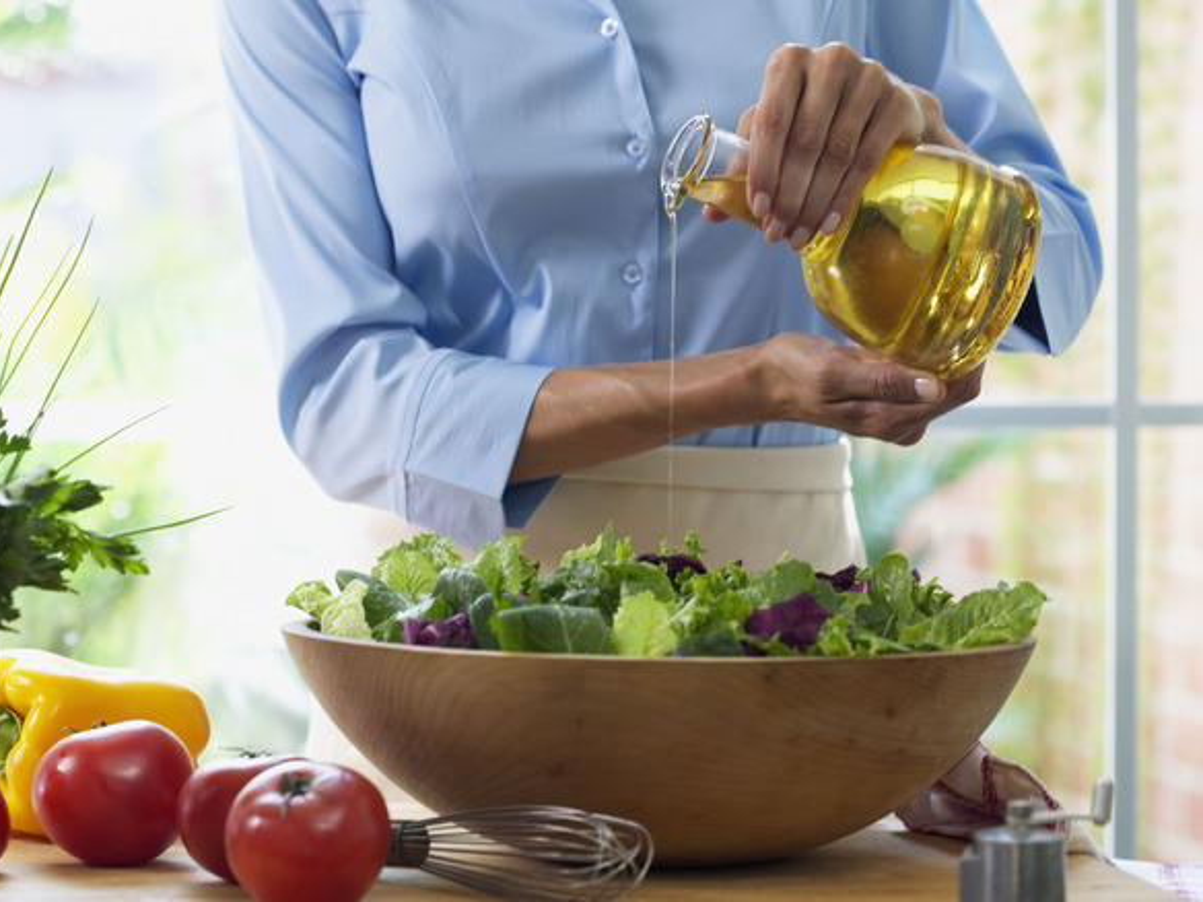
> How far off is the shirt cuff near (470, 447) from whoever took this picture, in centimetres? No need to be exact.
156 cm
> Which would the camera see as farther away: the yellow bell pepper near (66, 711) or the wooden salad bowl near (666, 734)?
the yellow bell pepper
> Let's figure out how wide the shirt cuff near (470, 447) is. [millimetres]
107 mm
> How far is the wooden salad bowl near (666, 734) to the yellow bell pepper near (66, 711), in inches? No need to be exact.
17 in
